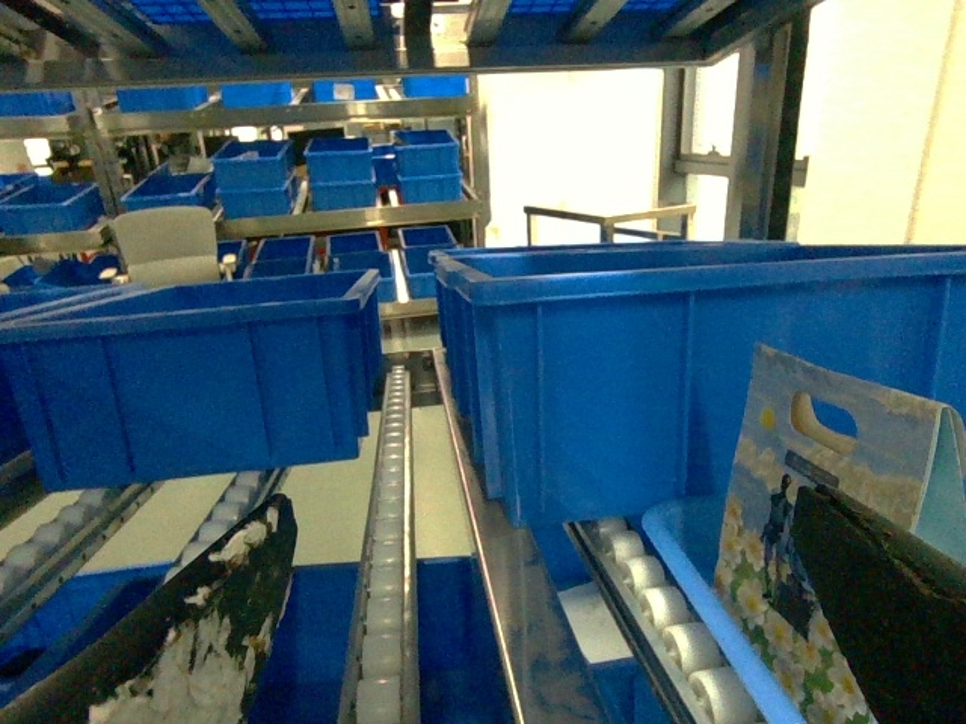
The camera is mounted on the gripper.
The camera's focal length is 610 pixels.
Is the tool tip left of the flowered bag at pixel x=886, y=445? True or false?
true

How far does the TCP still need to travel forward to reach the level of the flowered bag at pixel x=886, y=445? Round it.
about 11 centimeters

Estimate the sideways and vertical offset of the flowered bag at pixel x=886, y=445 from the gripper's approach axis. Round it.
right: 14 centimeters and down: 7 centimeters

